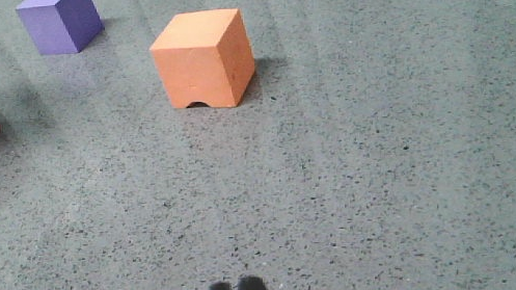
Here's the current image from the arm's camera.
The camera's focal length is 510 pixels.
Seen from the camera, in which direction would pushing the orange block at x=201, y=51 sideways first bring it nearer to the purple cube at x=58, y=15: right or left?
(a) right (b) left
(b)
Compared with the purple cube at x=58, y=15, which side edge of the frame is the orange block at x=201, y=51 farther from, left or right?
(a) right (b) left
(b)
